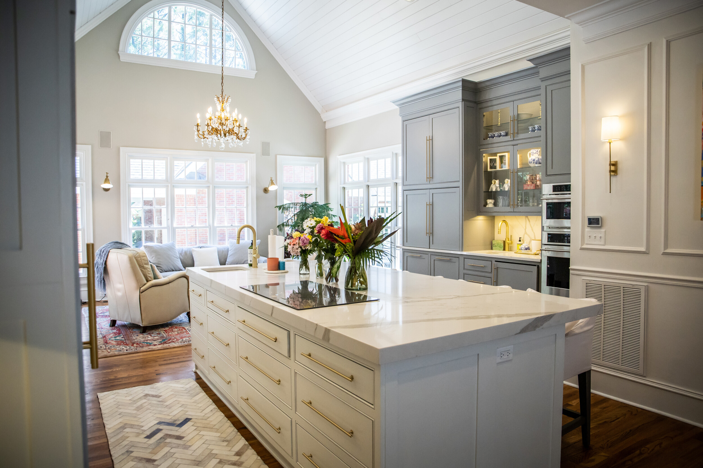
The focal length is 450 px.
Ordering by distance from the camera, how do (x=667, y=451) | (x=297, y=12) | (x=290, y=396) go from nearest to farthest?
1. (x=290, y=396)
2. (x=667, y=451)
3. (x=297, y=12)

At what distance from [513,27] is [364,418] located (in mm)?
4425

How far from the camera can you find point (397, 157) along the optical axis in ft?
22.1

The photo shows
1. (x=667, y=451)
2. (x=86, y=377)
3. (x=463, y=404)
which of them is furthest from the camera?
(x=86, y=377)

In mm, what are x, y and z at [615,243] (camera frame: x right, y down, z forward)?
(1921, 72, 3287)

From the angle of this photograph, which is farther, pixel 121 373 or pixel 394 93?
pixel 394 93

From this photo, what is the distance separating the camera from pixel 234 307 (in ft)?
9.18

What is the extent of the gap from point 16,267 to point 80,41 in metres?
6.96

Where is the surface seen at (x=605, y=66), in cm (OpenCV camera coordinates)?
(185, -123, 330)

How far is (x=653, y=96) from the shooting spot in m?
3.04

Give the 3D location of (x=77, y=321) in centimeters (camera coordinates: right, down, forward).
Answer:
(-67, 21, 110)

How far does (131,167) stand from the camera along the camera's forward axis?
7008mm

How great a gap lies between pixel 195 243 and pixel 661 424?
21.7 feet

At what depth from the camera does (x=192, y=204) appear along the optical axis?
7.50 meters

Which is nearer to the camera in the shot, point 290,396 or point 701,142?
point 290,396

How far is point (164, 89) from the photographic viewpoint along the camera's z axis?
23.4 feet

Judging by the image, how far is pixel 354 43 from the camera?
6293mm

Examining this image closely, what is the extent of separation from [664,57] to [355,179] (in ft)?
17.0

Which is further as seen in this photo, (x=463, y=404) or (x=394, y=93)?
(x=394, y=93)

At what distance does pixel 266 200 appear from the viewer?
7992 millimetres

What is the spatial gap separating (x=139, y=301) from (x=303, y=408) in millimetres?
3710

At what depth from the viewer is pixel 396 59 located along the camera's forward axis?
19.9 feet

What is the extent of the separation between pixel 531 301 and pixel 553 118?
2524 millimetres
